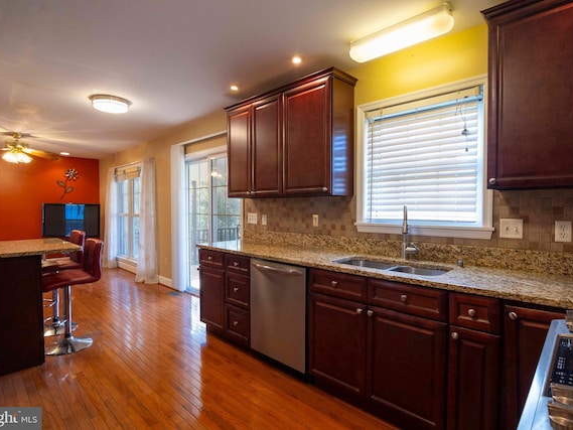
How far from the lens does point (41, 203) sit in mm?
6797

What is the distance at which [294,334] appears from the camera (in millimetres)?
2359

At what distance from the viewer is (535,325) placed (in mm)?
1368

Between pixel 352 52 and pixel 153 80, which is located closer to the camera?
pixel 352 52

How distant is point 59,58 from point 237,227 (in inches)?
92.8

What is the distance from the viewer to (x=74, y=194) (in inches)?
284

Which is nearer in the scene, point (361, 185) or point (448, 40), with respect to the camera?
point (448, 40)

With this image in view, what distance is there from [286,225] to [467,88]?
190 cm

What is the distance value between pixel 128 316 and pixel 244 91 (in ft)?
9.15

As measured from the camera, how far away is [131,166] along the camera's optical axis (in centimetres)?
609

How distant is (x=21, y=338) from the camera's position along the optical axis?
257cm

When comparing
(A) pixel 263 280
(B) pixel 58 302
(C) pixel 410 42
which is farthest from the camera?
(B) pixel 58 302

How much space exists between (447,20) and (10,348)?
12.3 feet

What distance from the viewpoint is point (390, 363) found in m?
1.84

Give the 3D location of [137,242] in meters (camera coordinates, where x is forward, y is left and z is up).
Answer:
(6.27, 2.82, -0.52)

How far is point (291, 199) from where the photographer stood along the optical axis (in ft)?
10.5

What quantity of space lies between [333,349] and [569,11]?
7.17 ft

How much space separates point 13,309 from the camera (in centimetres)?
254

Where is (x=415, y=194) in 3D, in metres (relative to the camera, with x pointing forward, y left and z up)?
(2.39, -0.95, 0.15)

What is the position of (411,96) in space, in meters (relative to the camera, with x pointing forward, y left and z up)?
(2.33, -0.90, 0.85)

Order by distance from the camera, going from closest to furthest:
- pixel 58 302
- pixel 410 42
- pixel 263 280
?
pixel 410 42, pixel 263 280, pixel 58 302

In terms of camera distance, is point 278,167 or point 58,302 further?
point 58,302

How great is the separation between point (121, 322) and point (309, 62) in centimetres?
322
